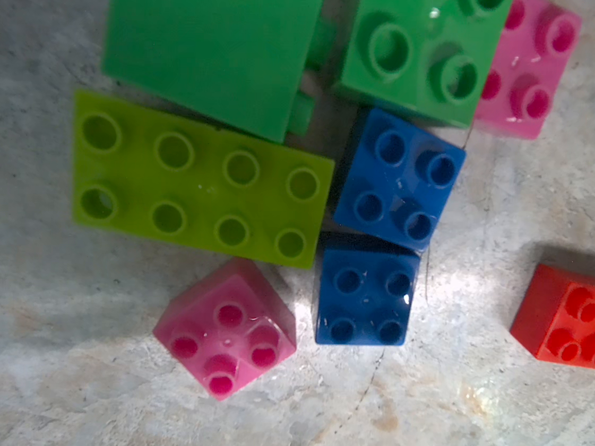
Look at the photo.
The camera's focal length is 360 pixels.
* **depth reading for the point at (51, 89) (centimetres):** 11.5
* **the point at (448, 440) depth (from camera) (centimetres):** 15.3
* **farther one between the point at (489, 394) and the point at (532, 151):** point at (489, 394)
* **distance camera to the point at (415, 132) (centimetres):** 9.9
